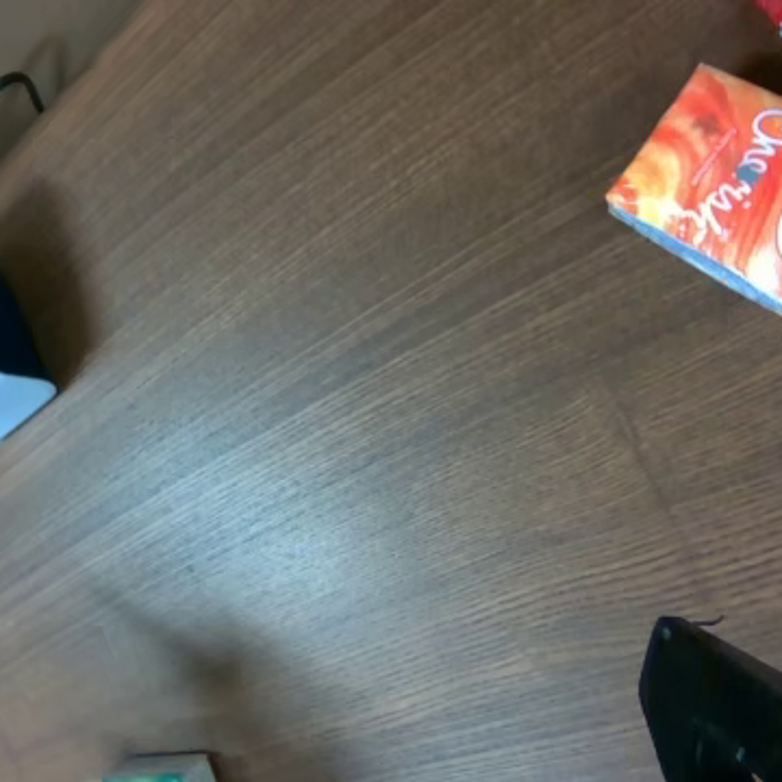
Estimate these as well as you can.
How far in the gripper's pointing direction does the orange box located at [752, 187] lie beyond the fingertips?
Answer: 6.0 in along the approach axis.
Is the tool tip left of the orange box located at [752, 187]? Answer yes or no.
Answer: yes
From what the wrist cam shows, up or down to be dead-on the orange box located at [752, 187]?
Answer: It's up.
